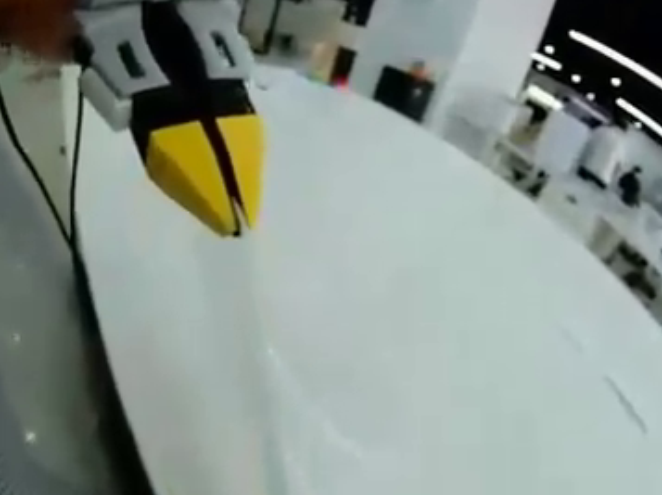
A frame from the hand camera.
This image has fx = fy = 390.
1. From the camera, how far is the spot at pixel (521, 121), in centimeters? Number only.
241
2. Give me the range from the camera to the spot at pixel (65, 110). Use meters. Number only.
0.66
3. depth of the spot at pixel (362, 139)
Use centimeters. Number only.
97
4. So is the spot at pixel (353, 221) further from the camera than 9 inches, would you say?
Yes.
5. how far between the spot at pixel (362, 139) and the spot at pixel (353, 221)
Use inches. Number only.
19
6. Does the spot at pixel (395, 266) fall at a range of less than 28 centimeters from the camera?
No.
